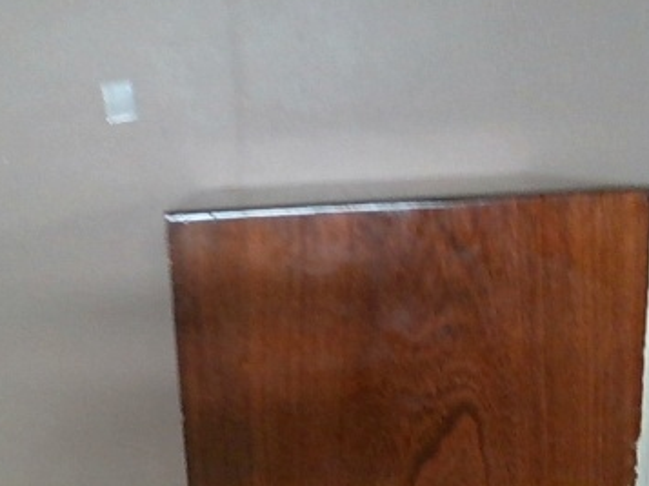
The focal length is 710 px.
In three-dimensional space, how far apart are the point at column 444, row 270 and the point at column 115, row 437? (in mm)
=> 356 mm
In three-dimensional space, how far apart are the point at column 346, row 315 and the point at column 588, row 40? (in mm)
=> 346 mm
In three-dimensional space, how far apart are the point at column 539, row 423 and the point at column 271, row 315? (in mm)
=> 160 mm
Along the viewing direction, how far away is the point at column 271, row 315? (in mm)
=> 376 mm
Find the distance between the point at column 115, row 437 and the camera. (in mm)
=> 589 mm
